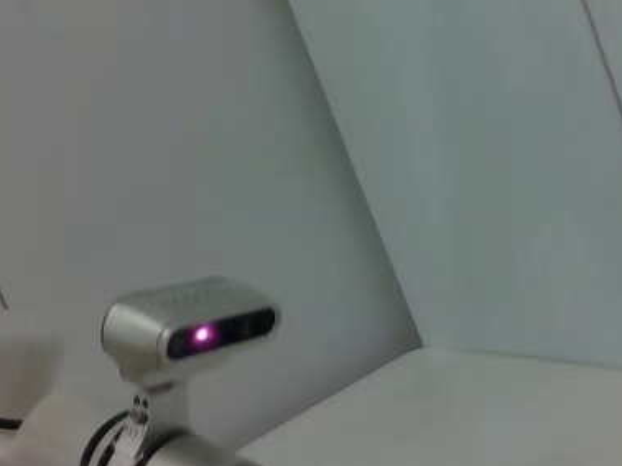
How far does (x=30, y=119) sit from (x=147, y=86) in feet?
0.38

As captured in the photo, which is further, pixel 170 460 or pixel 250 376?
pixel 250 376

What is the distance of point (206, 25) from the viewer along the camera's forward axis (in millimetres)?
1017

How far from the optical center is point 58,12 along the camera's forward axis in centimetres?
95.0

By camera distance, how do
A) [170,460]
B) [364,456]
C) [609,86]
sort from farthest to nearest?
[364,456] > [609,86] > [170,460]

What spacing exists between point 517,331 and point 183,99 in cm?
39.9

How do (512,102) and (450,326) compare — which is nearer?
(512,102)

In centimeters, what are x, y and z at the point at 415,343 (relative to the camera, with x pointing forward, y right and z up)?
(110.9, 11.6, -12.3)

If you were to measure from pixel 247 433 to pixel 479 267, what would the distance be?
29.1 centimetres

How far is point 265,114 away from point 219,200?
0.10m

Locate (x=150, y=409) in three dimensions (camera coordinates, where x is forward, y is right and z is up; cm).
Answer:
(53.2, -8.3, -9.1)

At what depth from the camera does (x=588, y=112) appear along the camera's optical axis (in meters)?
0.75

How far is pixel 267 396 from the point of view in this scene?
3.385 ft

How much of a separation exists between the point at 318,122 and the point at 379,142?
0.10m

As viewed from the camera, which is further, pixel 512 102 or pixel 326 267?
pixel 326 267

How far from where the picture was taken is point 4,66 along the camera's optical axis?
0.93 m

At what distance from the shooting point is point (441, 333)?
1.04 metres

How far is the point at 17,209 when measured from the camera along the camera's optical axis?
92.7 cm

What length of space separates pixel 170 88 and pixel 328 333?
0.30 meters

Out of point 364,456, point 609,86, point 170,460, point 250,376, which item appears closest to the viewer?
point 170,460

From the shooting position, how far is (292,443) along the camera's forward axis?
930 mm

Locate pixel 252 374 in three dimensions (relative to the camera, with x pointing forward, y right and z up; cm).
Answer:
(102.6, -5.9, -14.4)

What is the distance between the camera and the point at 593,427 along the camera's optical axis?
73.5 centimetres
